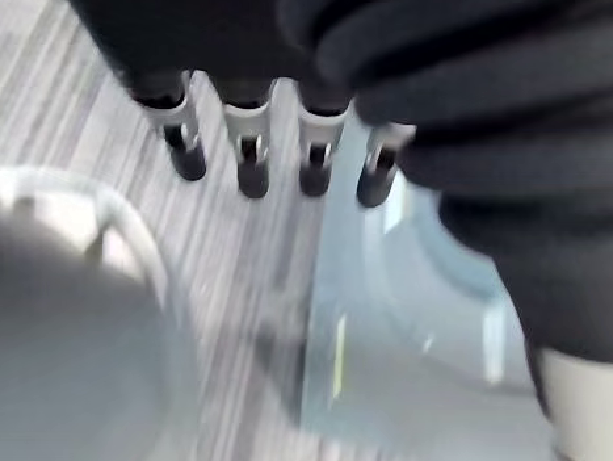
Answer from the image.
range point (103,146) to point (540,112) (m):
0.634
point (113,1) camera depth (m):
0.078
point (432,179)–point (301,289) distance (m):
0.539
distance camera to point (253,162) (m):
0.174
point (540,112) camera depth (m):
0.051
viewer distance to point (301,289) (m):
0.600
